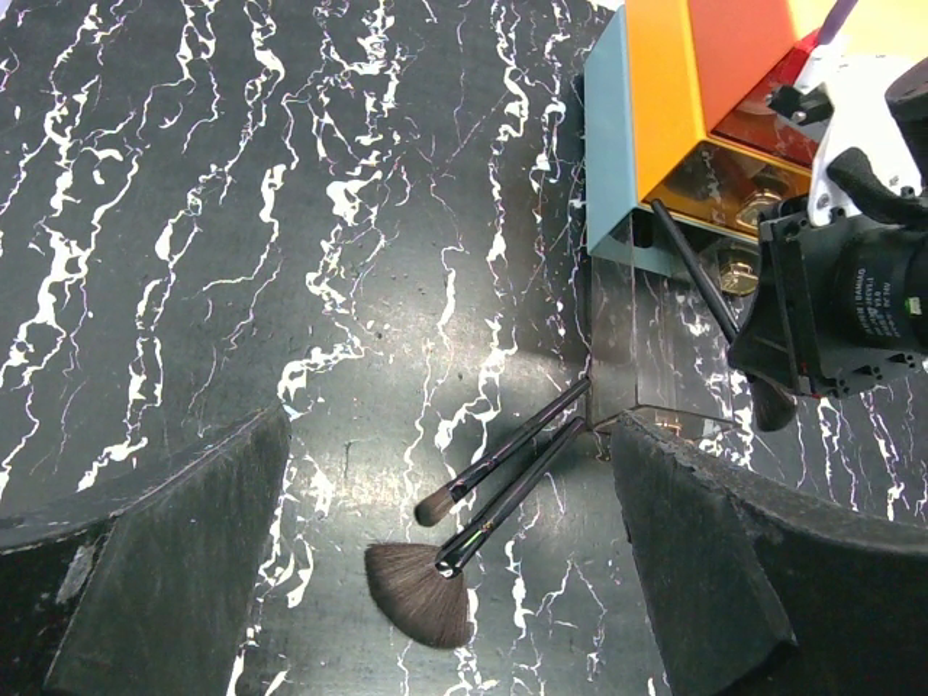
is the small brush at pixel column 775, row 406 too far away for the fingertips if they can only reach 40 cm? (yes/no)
No.

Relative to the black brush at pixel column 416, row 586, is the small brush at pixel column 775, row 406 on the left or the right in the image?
right

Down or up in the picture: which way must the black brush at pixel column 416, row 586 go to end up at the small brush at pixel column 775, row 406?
up

